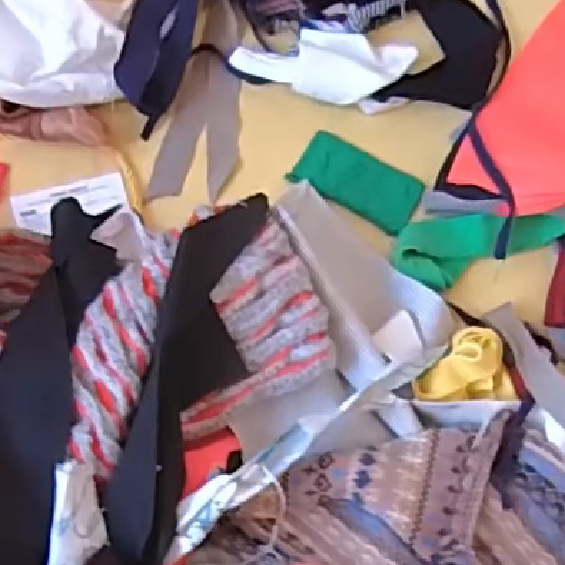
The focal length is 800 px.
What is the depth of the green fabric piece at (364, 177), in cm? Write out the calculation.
Endpoints: (303, 151), (414, 213)
Real span ≈ 10.6 cm
Apparent span = √((414 - 303)² + (213 - 151)²) = 127 px
Distance from the camera = focal length · real span / apparent span = 800 · 10.6 / 127 = 66.8 cm
